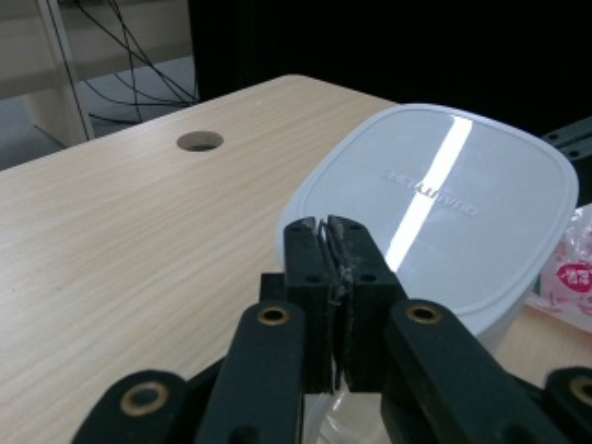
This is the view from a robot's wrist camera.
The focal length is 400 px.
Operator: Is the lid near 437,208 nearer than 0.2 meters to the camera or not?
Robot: Yes
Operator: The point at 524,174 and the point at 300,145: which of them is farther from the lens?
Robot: The point at 300,145
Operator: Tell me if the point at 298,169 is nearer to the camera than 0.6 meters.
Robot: Yes
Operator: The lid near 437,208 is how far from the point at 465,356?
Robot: 0.061 meters
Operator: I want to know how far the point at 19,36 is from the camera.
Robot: 1.246 meters
